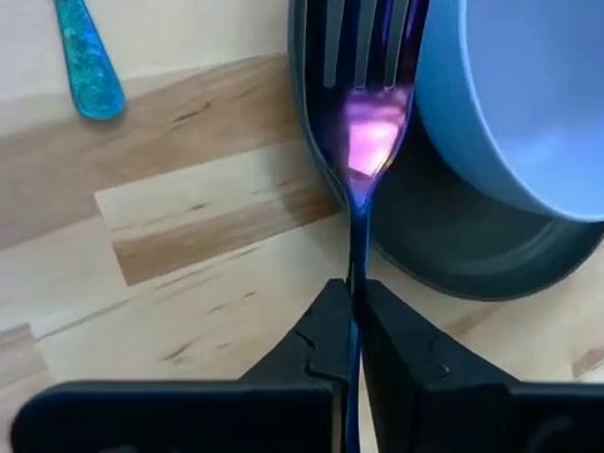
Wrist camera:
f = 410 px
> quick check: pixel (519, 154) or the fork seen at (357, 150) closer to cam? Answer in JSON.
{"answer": "fork seen at (357, 150)"}
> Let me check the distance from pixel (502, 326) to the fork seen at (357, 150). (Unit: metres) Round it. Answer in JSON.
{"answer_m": 0.22}
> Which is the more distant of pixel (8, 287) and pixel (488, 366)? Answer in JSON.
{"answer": "pixel (8, 287)"}
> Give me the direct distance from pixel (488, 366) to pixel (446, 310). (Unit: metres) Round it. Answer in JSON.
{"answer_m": 0.20}
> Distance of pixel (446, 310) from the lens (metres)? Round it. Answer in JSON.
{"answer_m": 0.25}
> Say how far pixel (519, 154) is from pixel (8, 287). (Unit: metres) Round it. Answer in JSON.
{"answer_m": 0.27}
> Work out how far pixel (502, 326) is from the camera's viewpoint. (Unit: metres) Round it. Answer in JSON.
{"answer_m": 0.26}
